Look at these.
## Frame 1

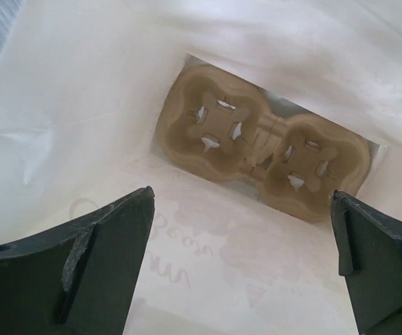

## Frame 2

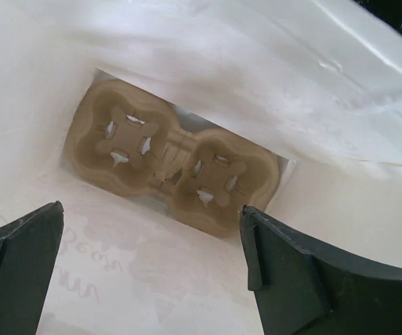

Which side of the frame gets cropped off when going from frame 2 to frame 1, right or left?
right
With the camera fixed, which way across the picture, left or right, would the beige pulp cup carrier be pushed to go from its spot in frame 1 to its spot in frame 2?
left
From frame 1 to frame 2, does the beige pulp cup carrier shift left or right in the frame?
left
